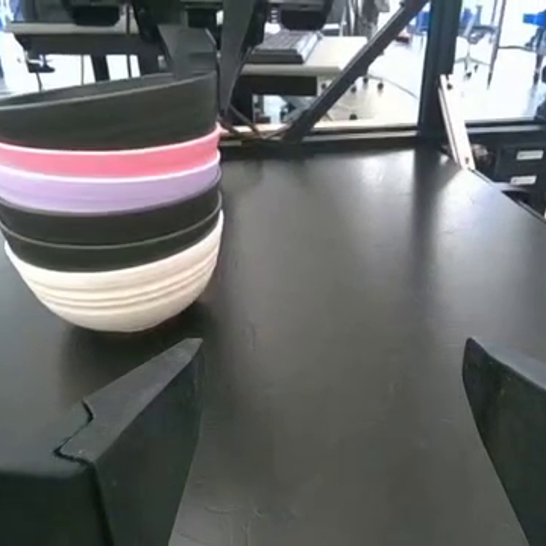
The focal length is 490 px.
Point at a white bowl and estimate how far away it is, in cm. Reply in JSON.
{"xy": [123, 301], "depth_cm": 30.1}
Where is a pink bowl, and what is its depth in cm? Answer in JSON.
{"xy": [149, 161], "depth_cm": 26.4}
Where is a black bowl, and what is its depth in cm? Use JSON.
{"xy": [149, 111], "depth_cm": 25.5}
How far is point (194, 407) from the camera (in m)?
0.097
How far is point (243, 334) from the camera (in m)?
0.359
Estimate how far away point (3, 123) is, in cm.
24.3
